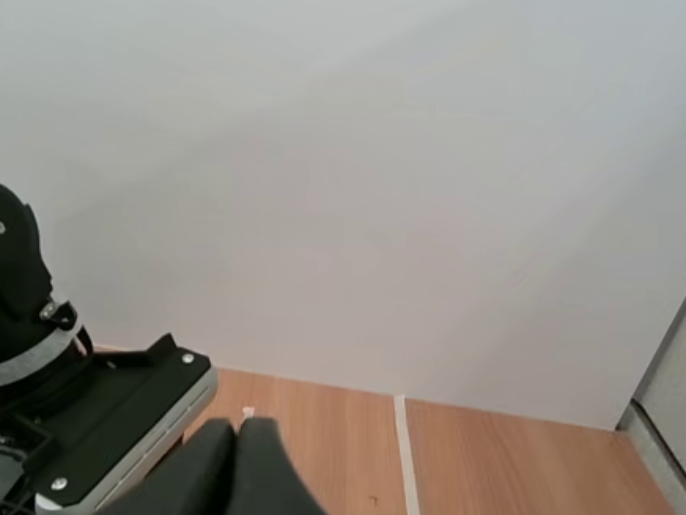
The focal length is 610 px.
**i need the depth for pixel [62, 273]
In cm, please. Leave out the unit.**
62

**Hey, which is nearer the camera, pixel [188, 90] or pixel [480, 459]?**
pixel [188, 90]

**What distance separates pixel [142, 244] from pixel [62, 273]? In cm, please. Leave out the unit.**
10

